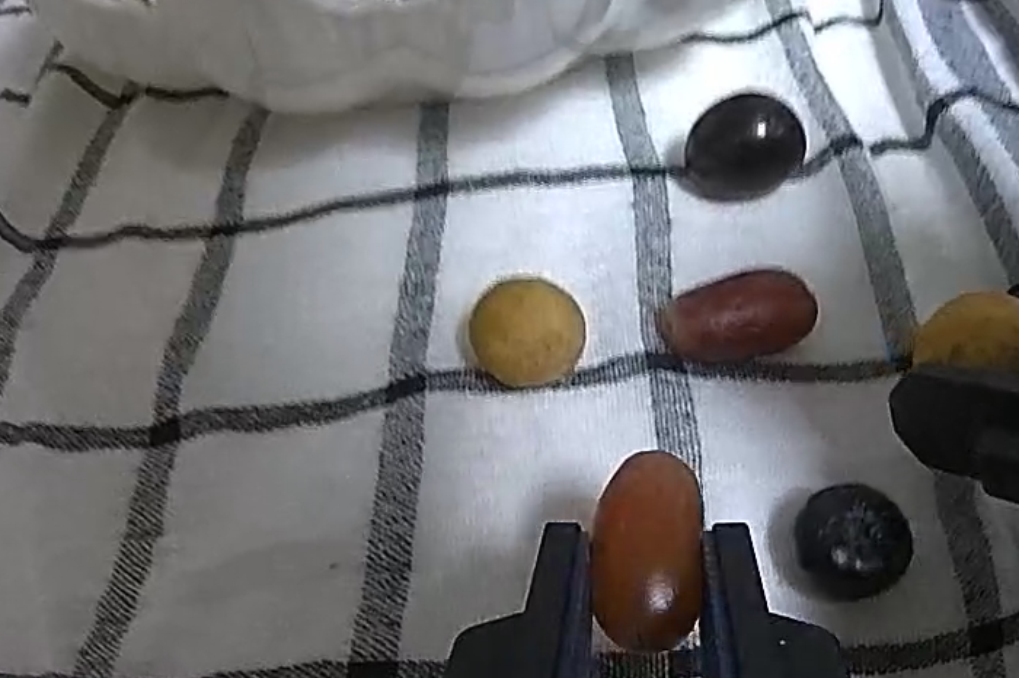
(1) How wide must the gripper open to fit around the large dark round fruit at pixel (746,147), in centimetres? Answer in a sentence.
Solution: The width of the large dark round fruit at pixel (746,147) is 3.0 cm.
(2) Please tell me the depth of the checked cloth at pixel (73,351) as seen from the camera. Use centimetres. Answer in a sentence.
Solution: In this image, the depth of the checked cloth at pixel (73,351) is roughly 17.8 cm.
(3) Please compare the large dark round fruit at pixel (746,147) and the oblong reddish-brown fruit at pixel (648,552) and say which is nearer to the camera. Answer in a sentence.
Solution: The nearer to the camera, of the large dark round fruit at pixel (746,147) and the oblong reddish-brown fruit at pixel (648,552), is the oblong reddish-brown fruit.
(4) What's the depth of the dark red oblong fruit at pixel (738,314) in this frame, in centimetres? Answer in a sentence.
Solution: The distance between the lens and the dark red oblong fruit at pixel (738,314) is 18.2 cm.
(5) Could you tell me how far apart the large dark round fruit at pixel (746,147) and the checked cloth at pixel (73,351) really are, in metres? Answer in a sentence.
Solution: Between the large dark round fruit at pixel (746,147) and the checked cloth at pixel (73,351), the distance is 0.167 m.
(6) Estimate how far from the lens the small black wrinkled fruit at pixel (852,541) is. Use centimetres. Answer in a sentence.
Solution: Relative to the camera, the small black wrinkled fruit at pixel (852,541) sits at a depth of 15.2 cm.
